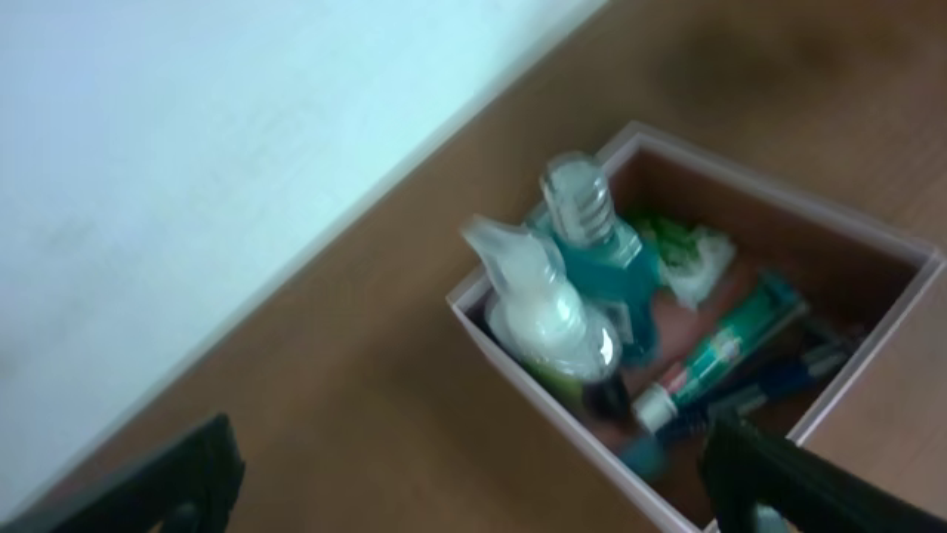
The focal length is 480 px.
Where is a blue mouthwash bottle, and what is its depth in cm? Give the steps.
Pixel: (610, 259)
Edge pixels: (570, 280), (639, 236)
Size in the image = √((639 − 570)² + (280 − 236)²) = 82 px
Physical size ≈ 4.4 cm
Depth = focal length × physical size / size in the image = 480 × 4.4 / 82 = 25.8 cm
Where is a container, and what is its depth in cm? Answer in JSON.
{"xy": [860, 268], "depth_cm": 28.6}
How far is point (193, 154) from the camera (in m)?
0.411
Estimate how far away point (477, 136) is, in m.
0.563
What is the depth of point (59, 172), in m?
0.360
